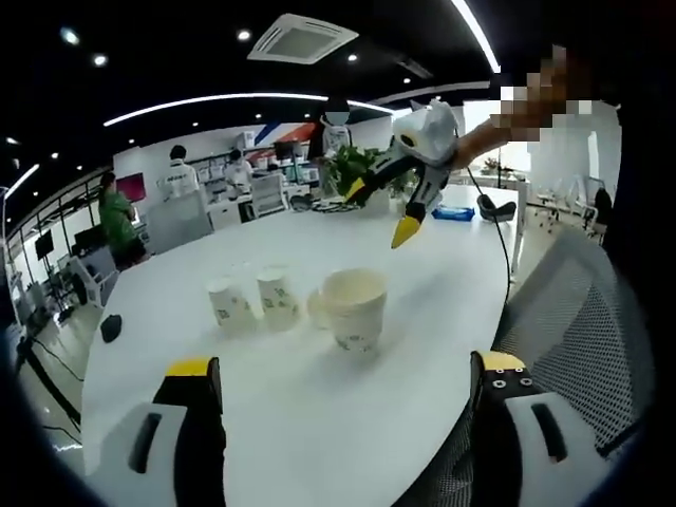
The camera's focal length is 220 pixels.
Operator: Is the spot at pixel <236, 273> nearer to the camera than the spot at pixel <351, 313>, or the other way round?
Robot: The spot at pixel <351, 313>
Operator: Tell me if the spot at pixel <205, 297> is nearer to the camera than 20cm.
Robot: No
Operator: Depth to the spot at pixel <172, 211>, please. I need it in centimeters.
Robot: 121.9cm
Operator: Say whether the spot at pixel <453, 417> is located less than 30cm from the camera that shot this.
Robot: Yes
Operator: Which one is closer up, the spot at pixel <260, 149> or the spot at pixel <499, 283>?
Robot: The spot at pixel <499, 283>
